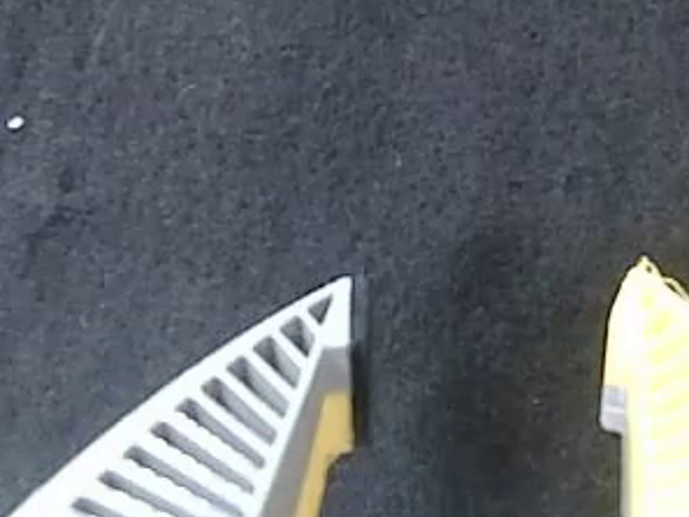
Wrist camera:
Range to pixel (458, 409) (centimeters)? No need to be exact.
Pixel (458, 409) sits about 14 cm away.
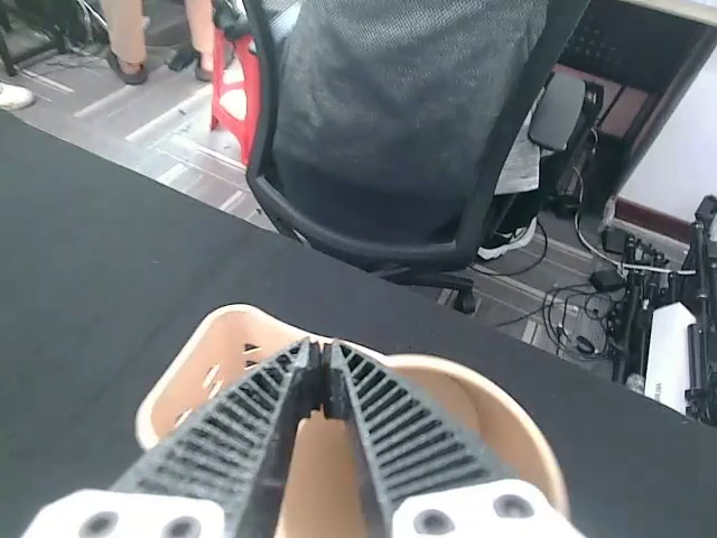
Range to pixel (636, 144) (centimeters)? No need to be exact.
Pixel (636, 144) sits about 151 cm away.
